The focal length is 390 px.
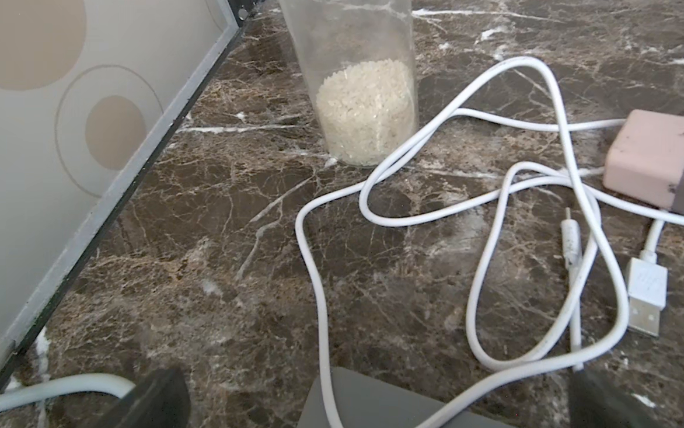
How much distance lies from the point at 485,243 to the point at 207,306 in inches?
5.82

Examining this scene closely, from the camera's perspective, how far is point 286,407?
0.182 m

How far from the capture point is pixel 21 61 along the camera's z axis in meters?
0.267

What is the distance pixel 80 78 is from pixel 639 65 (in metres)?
0.405

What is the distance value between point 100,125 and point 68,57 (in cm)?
5.2

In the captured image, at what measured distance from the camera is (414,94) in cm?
22.4

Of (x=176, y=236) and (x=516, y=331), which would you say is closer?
(x=516, y=331)

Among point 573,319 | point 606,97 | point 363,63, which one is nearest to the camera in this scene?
point 573,319

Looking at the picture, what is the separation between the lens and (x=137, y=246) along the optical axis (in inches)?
9.79

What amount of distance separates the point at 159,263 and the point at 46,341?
2.45 inches

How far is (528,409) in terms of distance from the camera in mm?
160

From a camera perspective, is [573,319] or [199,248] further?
[199,248]

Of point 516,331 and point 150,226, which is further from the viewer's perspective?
point 150,226

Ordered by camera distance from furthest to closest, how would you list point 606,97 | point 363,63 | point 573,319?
1. point 606,97
2. point 363,63
3. point 573,319

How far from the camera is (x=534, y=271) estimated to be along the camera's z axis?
0.187m

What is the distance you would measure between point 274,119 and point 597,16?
0.856 feet

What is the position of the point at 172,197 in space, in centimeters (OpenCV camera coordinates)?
(-10.9, -1.2, 26.5)

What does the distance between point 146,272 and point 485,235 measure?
189 mm

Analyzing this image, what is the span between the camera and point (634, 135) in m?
0.184

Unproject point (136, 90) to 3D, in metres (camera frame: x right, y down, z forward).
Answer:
(-0.180, -0.104, 0.352)

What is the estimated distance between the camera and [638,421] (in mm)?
74

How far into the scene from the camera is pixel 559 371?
0.163 metres

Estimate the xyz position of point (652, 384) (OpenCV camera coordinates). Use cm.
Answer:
(12.3, 6.3, 15.3)
